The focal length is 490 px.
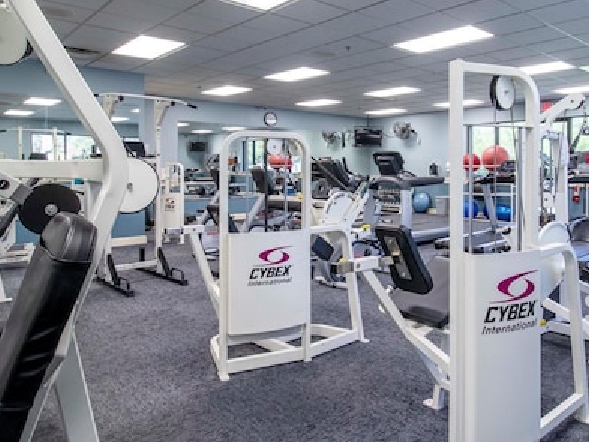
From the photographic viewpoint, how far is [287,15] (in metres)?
5.00

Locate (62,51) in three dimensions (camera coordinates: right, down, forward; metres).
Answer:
(-0.53, -0.39, 1.18)

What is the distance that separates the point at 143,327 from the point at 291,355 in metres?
1.46

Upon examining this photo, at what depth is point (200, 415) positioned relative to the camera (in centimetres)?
263

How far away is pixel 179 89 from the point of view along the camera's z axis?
9736mm

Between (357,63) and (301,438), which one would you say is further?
(357,63)

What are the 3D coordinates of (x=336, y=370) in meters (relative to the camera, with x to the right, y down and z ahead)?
(0.27, 0.93, 3.08)

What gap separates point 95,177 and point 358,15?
4377 mm

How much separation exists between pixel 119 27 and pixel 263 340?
13.4ft

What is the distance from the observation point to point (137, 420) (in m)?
2.62

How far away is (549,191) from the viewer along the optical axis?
344cm

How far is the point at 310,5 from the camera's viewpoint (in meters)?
4.65

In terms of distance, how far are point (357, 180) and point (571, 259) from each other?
385 centimetres

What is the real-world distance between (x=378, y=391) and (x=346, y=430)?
1.43 ft

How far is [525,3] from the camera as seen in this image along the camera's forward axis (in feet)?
14.5

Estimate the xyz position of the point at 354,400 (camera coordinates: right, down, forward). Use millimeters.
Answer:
(335, 970, 2670)

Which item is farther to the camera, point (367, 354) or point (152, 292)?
point (152, 292)

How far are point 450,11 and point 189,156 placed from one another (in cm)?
1426

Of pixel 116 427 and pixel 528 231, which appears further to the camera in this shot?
pixel 116 427

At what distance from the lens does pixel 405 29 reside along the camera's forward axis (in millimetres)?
5383

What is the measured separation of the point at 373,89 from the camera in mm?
9192

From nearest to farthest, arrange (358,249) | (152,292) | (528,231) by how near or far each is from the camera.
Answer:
(528,231) < (152,292) < (358,249)

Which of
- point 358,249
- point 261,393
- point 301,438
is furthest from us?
point 358,249
